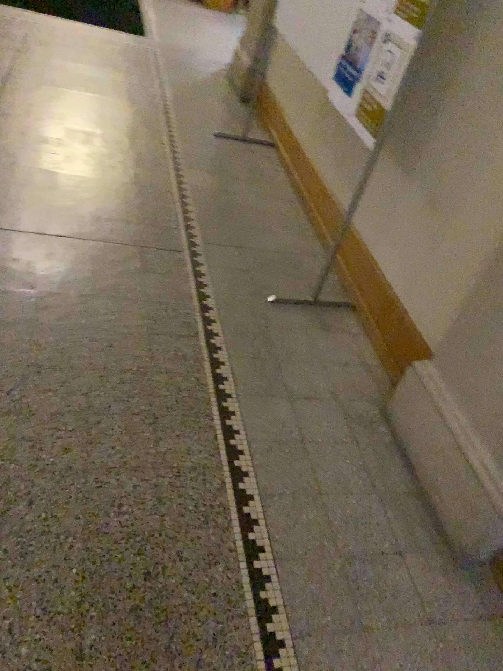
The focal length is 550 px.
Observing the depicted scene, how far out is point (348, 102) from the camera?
2.25 meters

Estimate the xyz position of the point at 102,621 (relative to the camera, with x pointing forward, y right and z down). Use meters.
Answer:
(1.28, -0.34, 0.67)

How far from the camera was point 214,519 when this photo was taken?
157 centimetres

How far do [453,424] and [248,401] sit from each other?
26.7 inches

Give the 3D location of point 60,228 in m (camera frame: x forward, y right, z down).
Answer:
(2.48, -0.85, -0.45)

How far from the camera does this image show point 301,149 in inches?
138

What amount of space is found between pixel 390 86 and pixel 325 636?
1.79 meters

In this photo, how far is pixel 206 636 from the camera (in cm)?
132

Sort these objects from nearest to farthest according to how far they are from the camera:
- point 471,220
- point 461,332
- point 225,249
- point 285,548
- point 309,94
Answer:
1. point 285,548
2. point 461,332
3. point 471,220
4. point 225,249
5. point 309,94

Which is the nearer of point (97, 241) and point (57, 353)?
point (57, 353)

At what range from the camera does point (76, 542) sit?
55.2 inches

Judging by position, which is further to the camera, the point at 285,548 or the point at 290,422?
the point at 290,422

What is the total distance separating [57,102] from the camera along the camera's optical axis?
141 inches

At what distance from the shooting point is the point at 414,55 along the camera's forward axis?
2.19m

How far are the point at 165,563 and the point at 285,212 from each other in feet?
7.28

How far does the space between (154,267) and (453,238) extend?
1236mm

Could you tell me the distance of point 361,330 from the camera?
8.09 ft

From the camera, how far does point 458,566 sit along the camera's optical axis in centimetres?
164

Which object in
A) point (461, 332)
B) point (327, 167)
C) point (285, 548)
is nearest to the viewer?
point (285, 548)

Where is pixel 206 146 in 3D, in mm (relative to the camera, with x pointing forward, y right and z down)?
(3650, -288, -1196)

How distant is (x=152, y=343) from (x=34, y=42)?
3556 millimetres

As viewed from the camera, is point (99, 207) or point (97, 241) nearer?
point (97, 241)

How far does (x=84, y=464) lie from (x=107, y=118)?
2694mm
